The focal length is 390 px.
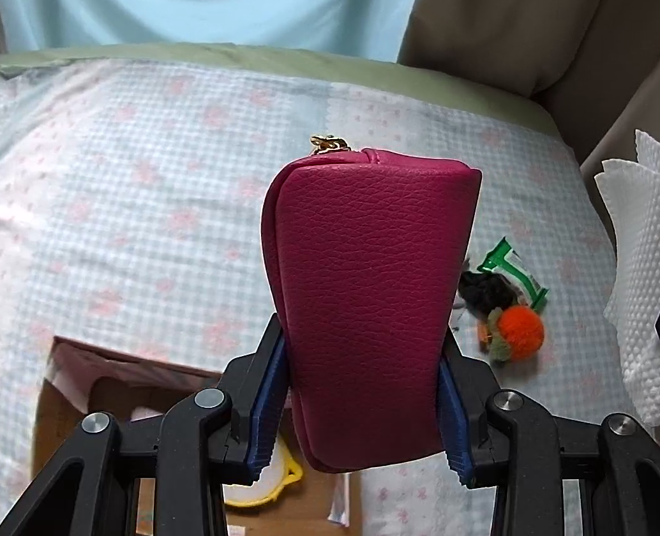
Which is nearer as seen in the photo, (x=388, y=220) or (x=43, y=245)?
(x=388, y=220)

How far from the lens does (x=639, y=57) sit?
57.9 centimetres

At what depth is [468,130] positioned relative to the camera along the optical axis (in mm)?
682

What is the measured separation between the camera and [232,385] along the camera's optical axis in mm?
88

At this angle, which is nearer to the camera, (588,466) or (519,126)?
(588,466)

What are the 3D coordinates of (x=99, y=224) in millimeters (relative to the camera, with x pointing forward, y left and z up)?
(499, 335, 54)

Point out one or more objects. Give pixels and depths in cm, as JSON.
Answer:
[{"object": "magenta pouch", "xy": [370, 309], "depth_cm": 9.9}, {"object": "cardboard box", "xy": [290, 532], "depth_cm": 32.1}]

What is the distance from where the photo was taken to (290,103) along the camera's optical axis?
64.8 cm

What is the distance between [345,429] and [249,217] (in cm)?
46.3

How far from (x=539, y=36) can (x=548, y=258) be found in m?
0.47

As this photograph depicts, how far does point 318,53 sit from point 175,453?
0.83 m

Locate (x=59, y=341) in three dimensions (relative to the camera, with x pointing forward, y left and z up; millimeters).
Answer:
(330, 278, -82)

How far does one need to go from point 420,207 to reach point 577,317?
22.50 inches

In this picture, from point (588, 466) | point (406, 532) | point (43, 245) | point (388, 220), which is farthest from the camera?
point (43, 245)

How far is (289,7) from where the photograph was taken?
33.20 inches

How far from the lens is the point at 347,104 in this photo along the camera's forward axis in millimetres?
663

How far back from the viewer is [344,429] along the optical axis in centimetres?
10.7

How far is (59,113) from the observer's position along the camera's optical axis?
58.0 centimetres
